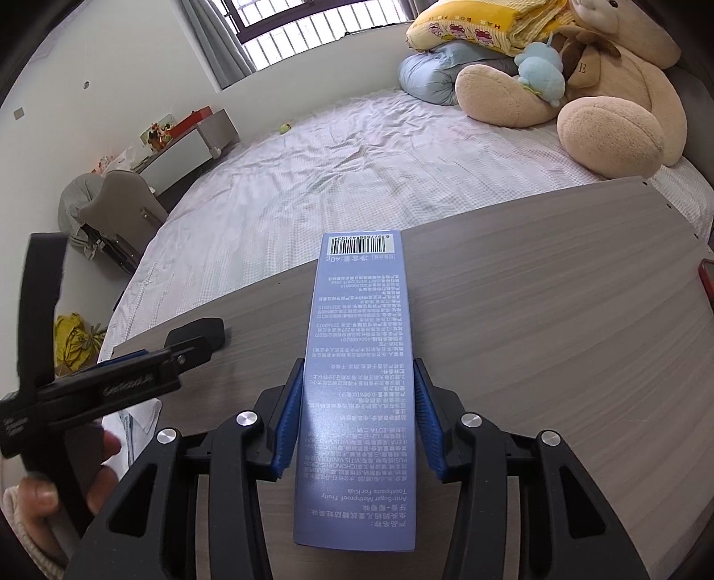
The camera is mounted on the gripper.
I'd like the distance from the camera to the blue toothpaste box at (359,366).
10.7 cm
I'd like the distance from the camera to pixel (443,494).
10.6 cm
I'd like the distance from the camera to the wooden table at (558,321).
13.6 cm
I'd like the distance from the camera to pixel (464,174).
42.8 cm
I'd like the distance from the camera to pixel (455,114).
65.8 cm
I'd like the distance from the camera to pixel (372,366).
10.6 cm
